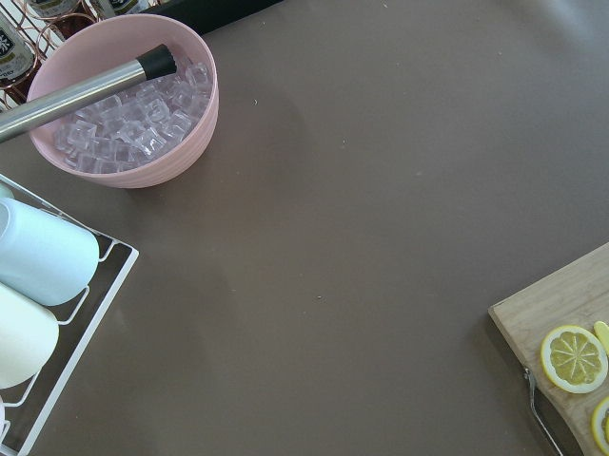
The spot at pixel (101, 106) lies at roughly 48 centimeters from the camera.
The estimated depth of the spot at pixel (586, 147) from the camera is 49 centimeters.
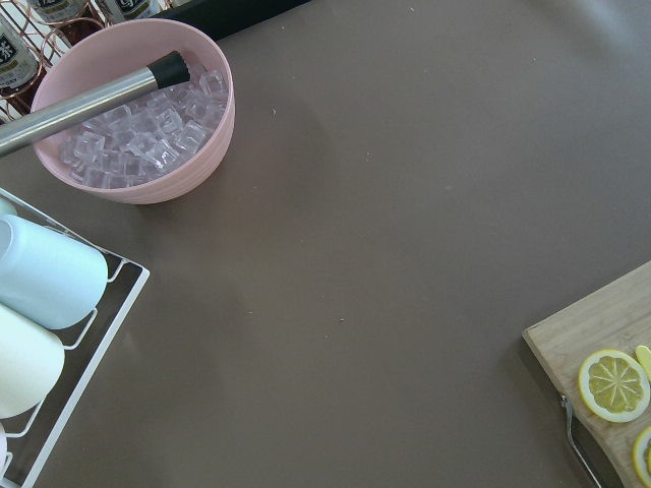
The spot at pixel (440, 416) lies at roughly 42 centimeters from the camera.
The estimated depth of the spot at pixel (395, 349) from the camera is 44 centimeters.
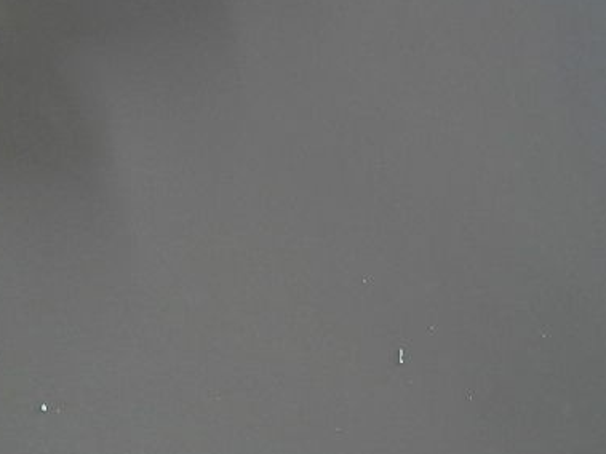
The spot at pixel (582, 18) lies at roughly 39 centimeters from the camera.
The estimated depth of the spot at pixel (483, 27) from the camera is 39 centimeters.
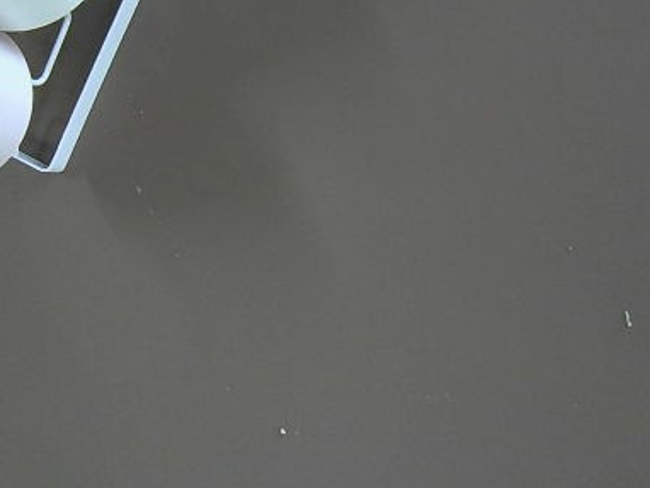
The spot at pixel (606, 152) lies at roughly 39 centimeters from the camera.
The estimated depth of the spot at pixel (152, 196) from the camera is 44 centimeters.
